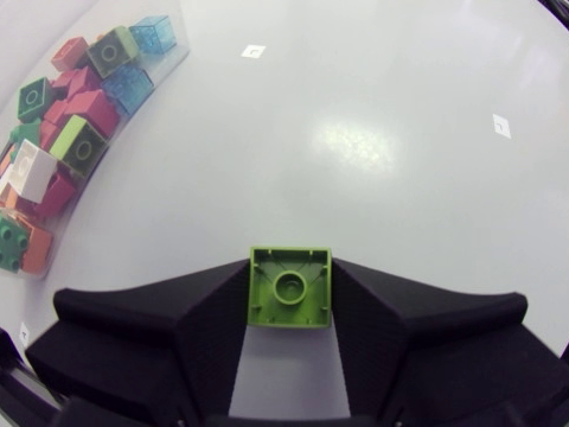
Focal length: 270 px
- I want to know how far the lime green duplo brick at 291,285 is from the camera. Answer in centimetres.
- The lime green duplo brick at 291,285 is at a depth of 9.9 centimetres.
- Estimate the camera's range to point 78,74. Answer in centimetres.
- Looking through the camera, point 78,74 is about 10.4 centimetres away.
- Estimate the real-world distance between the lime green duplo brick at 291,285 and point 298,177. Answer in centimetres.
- Between the lime green duplo brick at 291,285 and point 298,177, the distance is 6.1 centimetres.
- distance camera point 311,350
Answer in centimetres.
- The z-distance from the camera to point 311,350 is 11.1 centimetres.
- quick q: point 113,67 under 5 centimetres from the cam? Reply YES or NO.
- NO
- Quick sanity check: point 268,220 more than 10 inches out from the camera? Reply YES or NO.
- NO
